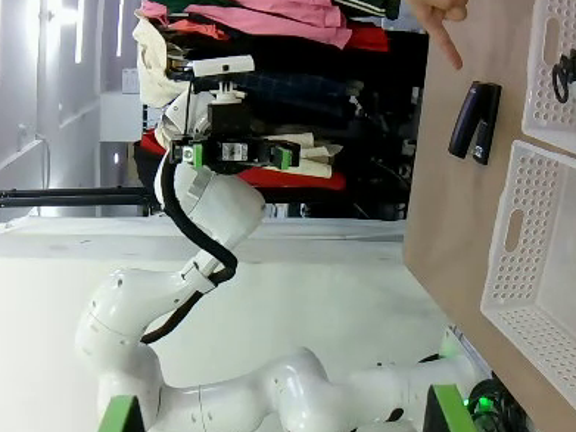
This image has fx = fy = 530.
Which of these two is further from the camera: the point at <130, 3>, the point at <47, 417>?
the point at <130, 3>

What distance is the point at <492, 39> from the camera at? [centimetres] A rough figure will do.
~72 cm

camera to the point at <469, 216> distance pls
[centimetres] A rough figure will do.
~80 cm

